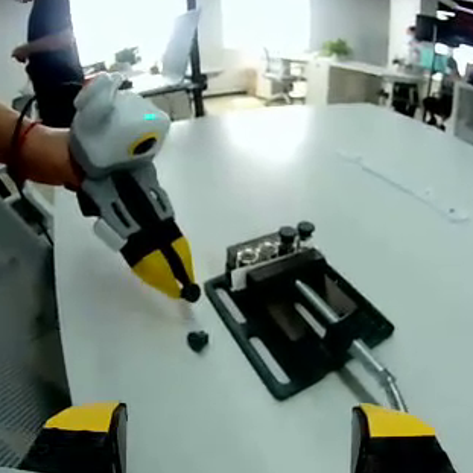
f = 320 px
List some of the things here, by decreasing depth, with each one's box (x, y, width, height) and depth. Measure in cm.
green potted plant: [321, 38, 30, 21], 378.4 cm
computer monitor: [420, 46, 29, 27], 280.9 cm
computer monitor: [161, 9, 40, 70], 95.9 cm
white plastic strip: [338, 152, 132, 72], 47.0 cm

